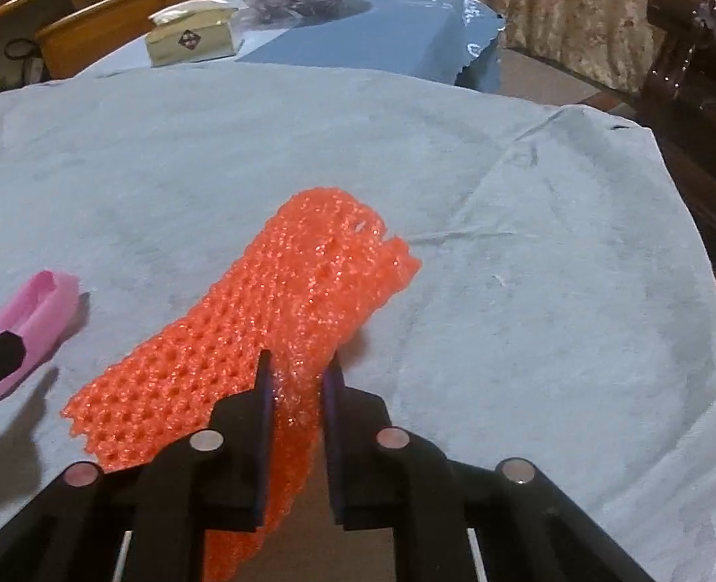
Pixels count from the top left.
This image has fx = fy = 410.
The spot at (473,579) and the spot at (333,409): distance in millimeters? 52
The spot at (262,198) and the spot at (253,453): distance in millimeters? 200
The spot at (465,375) and the spot at (271,565): distance in millimeters? 109
What's the camera's distance to the spot at (465,375) in millimeters? 170
How far away from the viewer does the spot at (241,63) sit in millimeters? 398
For the spot at (262,198) and the spot at (333,409), whose distance to the camera is larger? spot at (262,198)
Which one's nearer, the spot at (271,565) or the spot at (473,579)? spot at (473,579)
